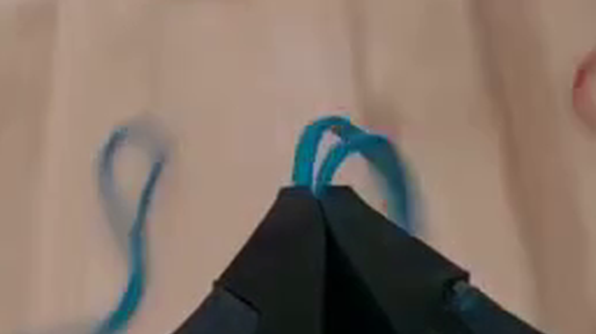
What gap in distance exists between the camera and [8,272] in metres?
0.30

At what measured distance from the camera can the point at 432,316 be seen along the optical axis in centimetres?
7.0

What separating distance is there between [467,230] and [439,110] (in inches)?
1.90

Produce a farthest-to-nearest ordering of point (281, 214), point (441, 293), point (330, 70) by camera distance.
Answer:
1. point (330, 70)
2. point (281, 214)
3. point (441, 293)

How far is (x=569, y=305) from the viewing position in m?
0.25

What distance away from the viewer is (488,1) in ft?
0.99

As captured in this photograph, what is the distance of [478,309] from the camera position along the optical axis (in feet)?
0.24

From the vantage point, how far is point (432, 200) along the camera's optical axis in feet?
0.90

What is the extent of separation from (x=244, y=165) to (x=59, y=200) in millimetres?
81

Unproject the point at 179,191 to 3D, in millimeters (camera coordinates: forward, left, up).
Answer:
(299, 48, -9)

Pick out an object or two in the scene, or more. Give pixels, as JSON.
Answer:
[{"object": "blue rubber band", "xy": [337, 151]}]

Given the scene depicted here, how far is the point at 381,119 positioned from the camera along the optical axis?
0.29m

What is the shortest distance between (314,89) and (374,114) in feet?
0.09

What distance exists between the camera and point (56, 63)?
341mm

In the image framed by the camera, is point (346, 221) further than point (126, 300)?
No

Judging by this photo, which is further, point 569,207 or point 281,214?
point 569,207

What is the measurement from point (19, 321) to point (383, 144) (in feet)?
0.52

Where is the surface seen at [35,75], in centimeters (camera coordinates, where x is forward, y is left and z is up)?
(34.0, 12.2, 4.3)
